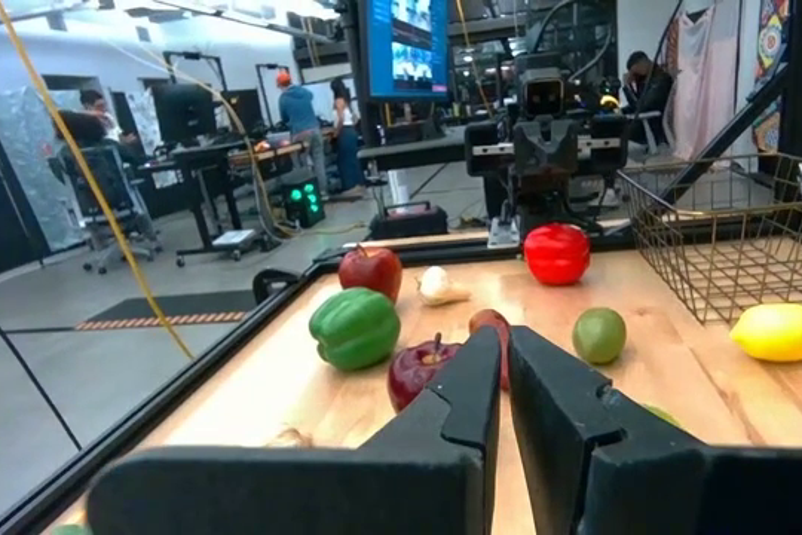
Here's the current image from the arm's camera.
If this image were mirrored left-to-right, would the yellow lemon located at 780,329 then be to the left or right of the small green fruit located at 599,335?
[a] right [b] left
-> [b] left
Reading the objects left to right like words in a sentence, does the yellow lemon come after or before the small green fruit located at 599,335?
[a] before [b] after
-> [b] after
